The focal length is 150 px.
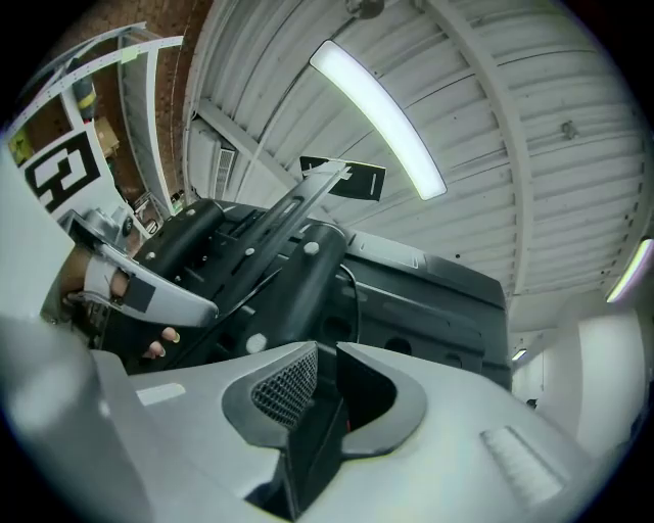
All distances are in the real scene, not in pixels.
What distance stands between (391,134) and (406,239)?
49.78 inches

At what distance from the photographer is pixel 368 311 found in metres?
0.158

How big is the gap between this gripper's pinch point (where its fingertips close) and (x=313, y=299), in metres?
0.030

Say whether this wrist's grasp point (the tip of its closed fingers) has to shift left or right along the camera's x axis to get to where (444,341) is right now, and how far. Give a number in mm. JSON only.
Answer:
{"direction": "right", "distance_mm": 135}

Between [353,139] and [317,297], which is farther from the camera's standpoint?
[353,139]

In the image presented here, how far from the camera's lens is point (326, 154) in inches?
51.59

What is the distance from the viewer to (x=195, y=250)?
19.4cm

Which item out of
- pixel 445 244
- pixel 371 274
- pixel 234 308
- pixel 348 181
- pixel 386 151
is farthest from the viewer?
pixel 445 244

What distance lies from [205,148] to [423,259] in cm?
246.7

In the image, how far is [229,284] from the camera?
0.170m

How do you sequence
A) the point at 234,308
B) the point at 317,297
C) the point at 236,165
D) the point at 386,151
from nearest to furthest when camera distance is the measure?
the point at 317,297 → the point at 234,308 → the point at 386,151 → the point at 236,165

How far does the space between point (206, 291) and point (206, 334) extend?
0.057 meters

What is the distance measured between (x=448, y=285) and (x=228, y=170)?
2.418 metres

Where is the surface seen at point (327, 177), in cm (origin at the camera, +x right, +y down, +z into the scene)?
(0.0, -19.2, 31.1)

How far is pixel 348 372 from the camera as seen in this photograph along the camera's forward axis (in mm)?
84

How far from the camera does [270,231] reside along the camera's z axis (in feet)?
0.725

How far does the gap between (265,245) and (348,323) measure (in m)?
0.148

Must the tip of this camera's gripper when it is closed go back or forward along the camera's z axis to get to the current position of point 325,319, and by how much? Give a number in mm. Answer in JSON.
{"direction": "forward", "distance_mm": 46}

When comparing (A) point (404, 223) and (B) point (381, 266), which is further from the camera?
(A) point (404, 223)

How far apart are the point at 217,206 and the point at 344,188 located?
0.351m

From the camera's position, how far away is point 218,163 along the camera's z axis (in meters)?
1.482

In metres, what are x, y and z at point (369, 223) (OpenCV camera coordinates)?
(0.506, -0.503, 1.788)

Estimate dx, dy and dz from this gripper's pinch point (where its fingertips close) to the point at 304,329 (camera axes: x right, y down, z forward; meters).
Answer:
(-0.011, -0.003, 0.008)

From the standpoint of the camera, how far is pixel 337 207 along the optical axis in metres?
1.800

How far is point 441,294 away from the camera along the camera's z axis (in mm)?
261

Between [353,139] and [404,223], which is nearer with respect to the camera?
[353,139]

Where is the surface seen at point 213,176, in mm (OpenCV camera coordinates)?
(-1650, -1284, 1749)
